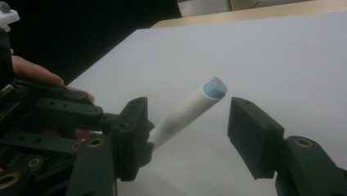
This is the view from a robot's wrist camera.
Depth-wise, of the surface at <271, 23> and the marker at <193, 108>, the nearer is the marker at <193, 108>.
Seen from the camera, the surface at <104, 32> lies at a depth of 40.0 inches.
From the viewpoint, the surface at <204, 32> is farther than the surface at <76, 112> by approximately 9.5 inches.
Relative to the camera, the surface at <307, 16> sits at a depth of 10.8 inches.
